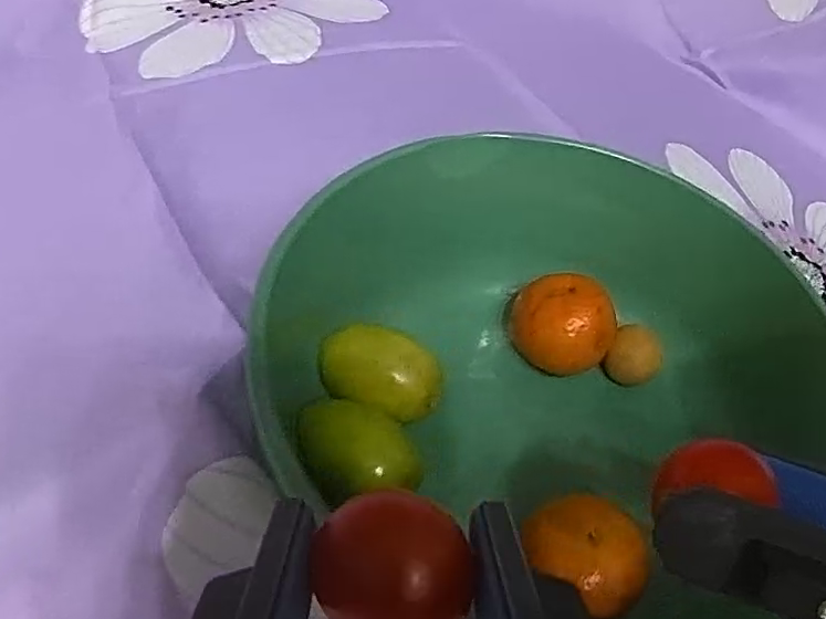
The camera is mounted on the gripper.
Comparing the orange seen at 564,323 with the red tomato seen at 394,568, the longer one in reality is the orange.
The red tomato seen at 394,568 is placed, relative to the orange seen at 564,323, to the left in this shot.
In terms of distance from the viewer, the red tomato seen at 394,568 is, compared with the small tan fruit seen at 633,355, closer.
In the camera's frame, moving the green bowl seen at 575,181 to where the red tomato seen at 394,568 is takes 7 cm to the left, 10 cm down and 16 cm back.
